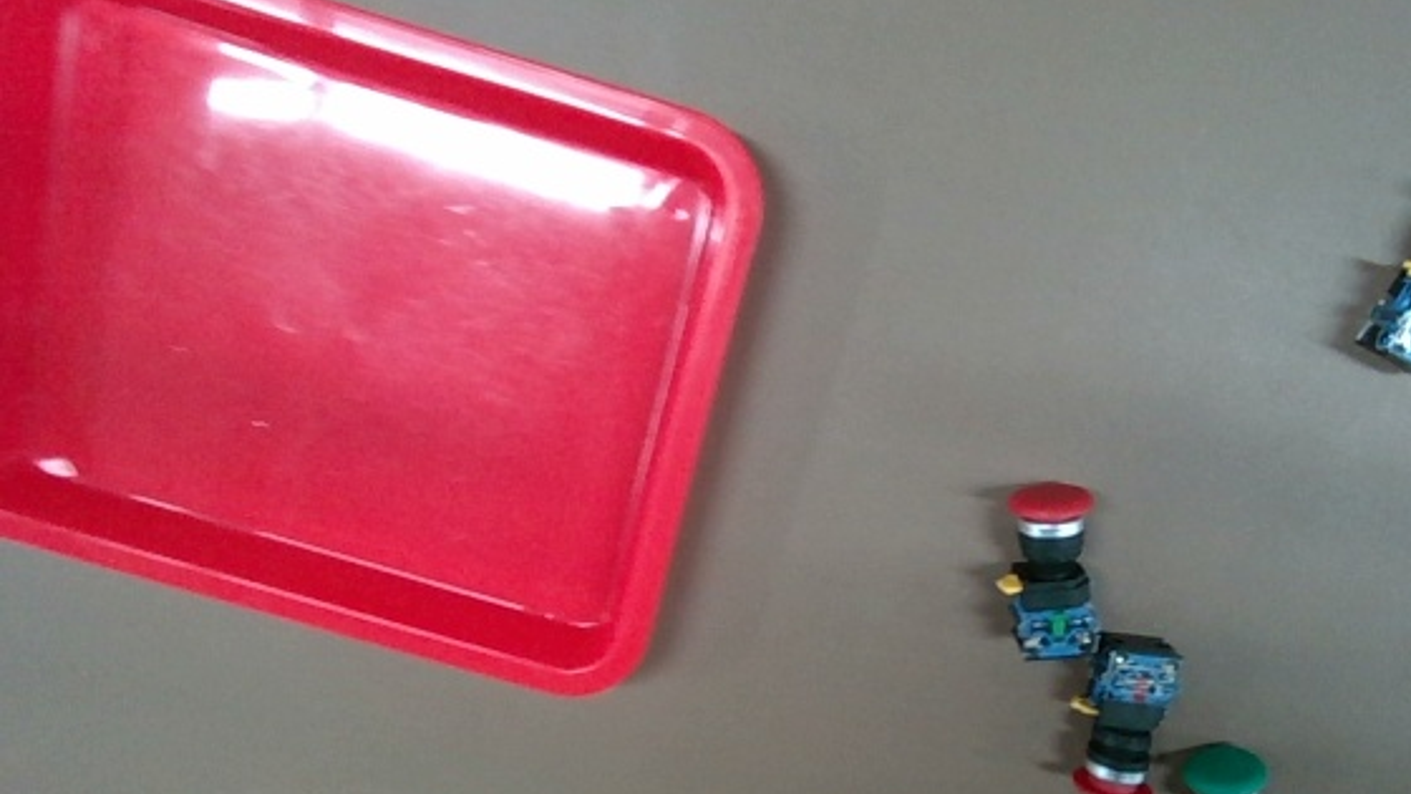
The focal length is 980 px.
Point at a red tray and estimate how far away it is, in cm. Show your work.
Pixel: (371, 293)
Edge pixels: (232, 601), (396, 24)
Span in the image = √((396 - 232)² + (601 - 24)²) = 600 px
Actual span ≈ 26.4 cm
Depth = focal length · actual span / span in the image = 980 · 26.4 / 600 = 43.1 cm
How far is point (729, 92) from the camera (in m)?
0.416
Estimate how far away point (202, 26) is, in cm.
41.2
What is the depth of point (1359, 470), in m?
0.452
